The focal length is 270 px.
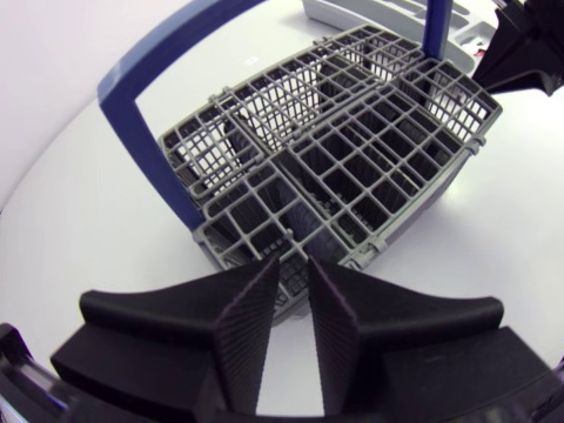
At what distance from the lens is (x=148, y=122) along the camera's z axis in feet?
1.196

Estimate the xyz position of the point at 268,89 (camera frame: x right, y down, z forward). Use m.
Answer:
(-0.010, -0.083, 0.170)

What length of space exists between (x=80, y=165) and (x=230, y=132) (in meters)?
0.377

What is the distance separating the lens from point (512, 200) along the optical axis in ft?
0.726

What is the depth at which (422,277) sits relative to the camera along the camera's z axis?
21.6 cm

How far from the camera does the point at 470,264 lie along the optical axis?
209 mm

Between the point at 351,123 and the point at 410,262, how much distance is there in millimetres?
142

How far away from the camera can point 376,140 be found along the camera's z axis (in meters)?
0.147

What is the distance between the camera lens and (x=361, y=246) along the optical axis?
119 millimetres

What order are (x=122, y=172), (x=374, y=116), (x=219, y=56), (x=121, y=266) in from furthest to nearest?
1. (x=219, y=56)
2. (x=122, y=172)
3. (x=121, y=266)
4. (x=374, y=116)

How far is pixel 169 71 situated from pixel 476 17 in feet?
2.050

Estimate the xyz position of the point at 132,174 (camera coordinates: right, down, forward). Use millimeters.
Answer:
(-209, -48, 326)

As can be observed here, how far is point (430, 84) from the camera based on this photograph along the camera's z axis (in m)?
0.156

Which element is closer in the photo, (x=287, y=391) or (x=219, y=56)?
(x=287, y=391)

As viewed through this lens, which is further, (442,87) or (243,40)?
(243,40)

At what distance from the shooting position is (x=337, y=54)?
0.174 meters

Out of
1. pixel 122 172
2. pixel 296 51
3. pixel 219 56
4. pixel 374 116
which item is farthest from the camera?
pixel 219 56

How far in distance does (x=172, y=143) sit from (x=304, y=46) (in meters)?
0.329

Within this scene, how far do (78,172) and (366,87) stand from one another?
0.456 m

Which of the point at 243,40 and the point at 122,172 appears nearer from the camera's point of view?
the point at 122,172

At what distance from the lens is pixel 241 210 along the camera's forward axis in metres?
0.138

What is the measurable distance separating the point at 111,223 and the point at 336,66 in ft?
1.051

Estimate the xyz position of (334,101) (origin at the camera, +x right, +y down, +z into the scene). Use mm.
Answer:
(34, -72, 162)
